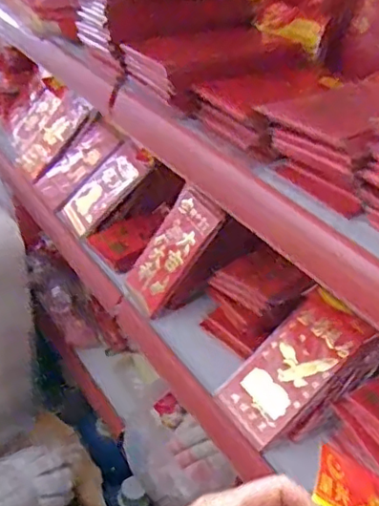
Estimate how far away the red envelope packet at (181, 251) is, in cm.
76.9
